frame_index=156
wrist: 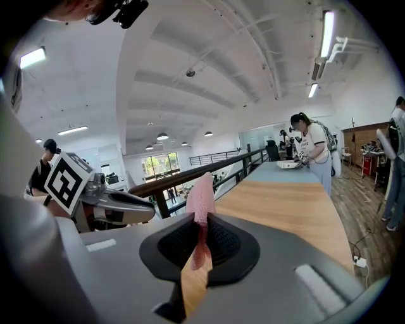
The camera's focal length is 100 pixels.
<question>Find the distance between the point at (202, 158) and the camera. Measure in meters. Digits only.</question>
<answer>7.06</answer>
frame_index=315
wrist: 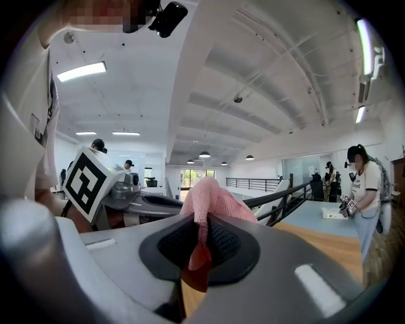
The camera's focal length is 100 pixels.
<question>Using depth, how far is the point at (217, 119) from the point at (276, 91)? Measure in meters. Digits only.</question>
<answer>2.63</answer>
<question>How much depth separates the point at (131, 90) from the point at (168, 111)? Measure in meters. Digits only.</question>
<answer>1.35</answer>
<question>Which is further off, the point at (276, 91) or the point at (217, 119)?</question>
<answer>point at (217, 119)</answer>
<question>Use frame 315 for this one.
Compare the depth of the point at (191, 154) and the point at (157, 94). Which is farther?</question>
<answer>point at (191, 154)</answer>
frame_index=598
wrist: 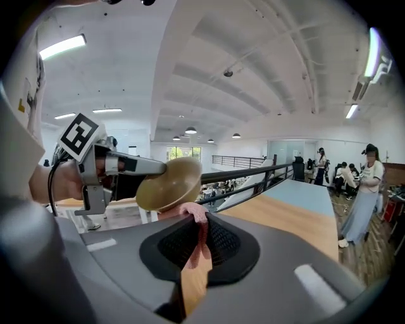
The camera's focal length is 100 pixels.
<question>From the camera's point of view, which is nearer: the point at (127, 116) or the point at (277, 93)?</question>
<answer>point at (277, 93)</answer>
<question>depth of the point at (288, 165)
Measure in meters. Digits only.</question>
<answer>2.04</answer>
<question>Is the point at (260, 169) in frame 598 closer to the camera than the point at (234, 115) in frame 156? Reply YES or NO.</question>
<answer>YES.</answer>
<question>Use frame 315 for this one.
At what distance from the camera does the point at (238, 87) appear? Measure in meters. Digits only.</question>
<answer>2.25</answer>
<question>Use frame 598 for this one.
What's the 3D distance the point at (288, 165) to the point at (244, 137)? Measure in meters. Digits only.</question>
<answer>4.94</answer>
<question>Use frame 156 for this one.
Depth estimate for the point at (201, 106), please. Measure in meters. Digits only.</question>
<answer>4.89</answer>
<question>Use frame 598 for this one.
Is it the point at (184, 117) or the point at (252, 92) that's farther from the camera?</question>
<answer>point at (184, 117)</answer>
